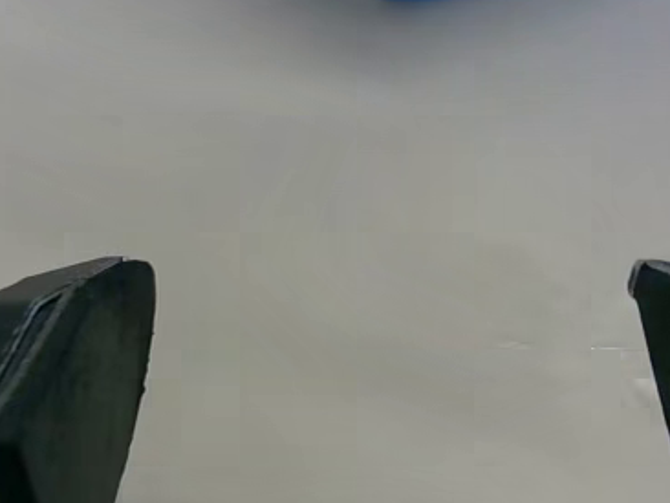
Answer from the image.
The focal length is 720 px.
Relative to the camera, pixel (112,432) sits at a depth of 8.0 centimeters.
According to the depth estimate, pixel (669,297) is 8.8 centimeters from the camera.
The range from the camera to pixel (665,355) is 8.8 centimeters.
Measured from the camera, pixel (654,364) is 9.1 centimeters away.
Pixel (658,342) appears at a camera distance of 9.0 centimeters.
